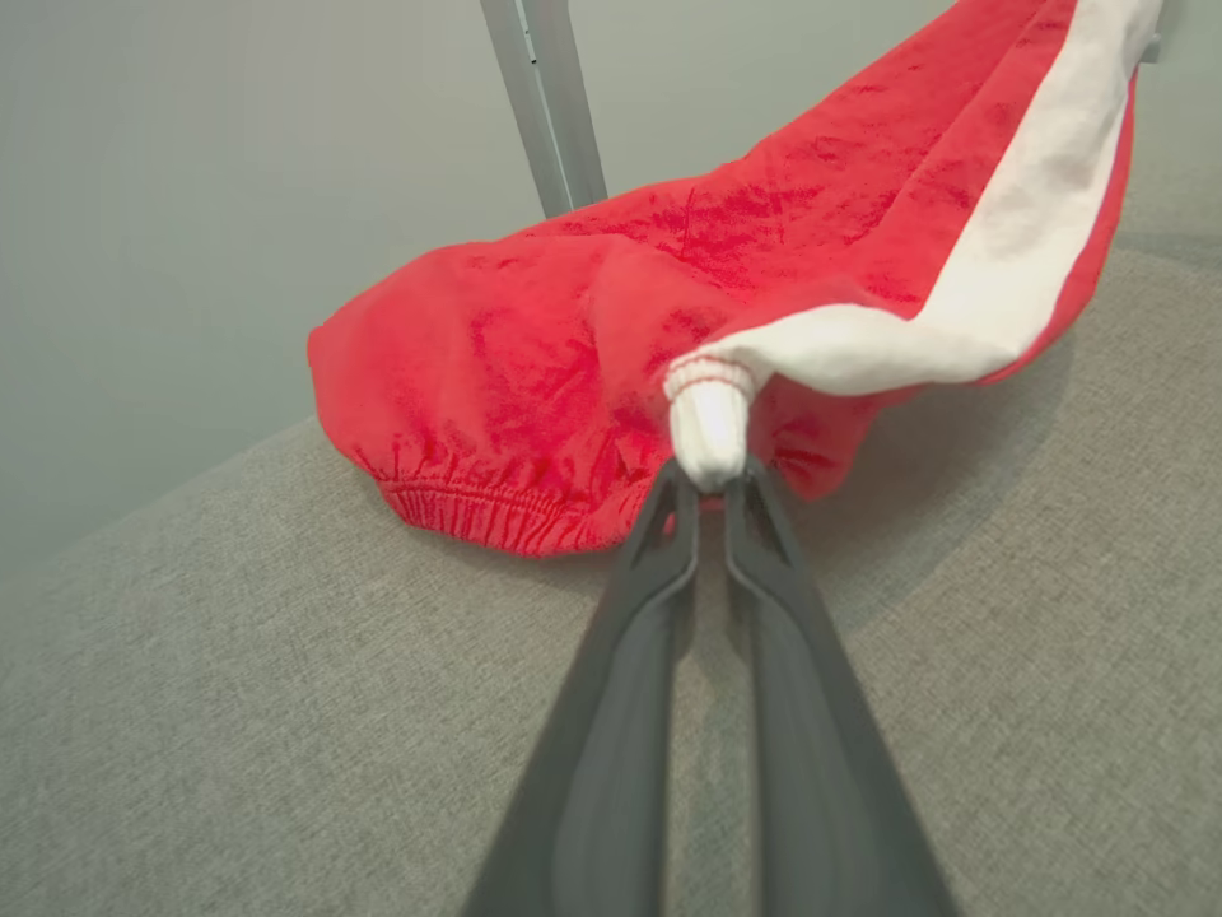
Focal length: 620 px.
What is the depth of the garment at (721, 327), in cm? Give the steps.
Real size ≈ 25.0 cm
Endpoints: (379, 489), (1130, 135)
Size in pixels = √((1130 - 379)² + (489 - 135)²) = 830 px
Distance from the camera = focal length × real size / size in pixels = 620 × 25.0 / 830 = 18.7 cm
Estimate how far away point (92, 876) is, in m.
0.14
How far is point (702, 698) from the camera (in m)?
0.15
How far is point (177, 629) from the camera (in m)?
0.19
